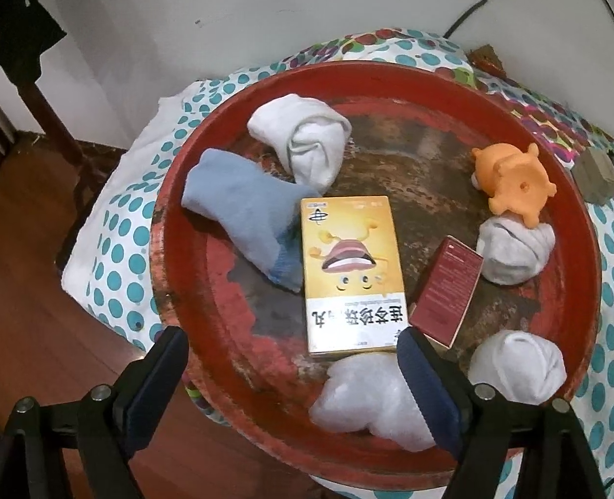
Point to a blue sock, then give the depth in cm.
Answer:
(245, 215), 16.3 cm

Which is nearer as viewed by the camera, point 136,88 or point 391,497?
point 391,497

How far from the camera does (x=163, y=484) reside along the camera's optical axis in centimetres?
58.9

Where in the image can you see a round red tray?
[585, 259]

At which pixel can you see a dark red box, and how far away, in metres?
[446, 291], 0.151 metres

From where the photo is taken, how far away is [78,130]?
3.206ft

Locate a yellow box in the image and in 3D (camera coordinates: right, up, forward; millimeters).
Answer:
[350, 269], at (22, -10, 153)

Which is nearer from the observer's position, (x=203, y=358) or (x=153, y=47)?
(x=203, y=358)

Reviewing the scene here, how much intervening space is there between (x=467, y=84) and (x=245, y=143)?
10.47 inches

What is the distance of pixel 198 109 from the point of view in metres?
0.49

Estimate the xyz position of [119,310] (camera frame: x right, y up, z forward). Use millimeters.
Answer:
(-232, -76, 318)

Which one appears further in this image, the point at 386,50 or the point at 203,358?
the point at 386,50

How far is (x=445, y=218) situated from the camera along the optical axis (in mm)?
207

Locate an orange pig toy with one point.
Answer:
(514, 181)

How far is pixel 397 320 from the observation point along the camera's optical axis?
143 millimetres

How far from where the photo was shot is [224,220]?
0.549 feet

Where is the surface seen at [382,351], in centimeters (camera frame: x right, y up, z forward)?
(3.7, -5.0, 14.0)

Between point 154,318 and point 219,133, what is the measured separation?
23.1 cm

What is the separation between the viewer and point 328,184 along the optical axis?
19.3 centimetres

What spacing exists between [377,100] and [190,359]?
277 mm

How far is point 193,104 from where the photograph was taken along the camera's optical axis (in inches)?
19.46

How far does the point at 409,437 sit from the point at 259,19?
0.58 m
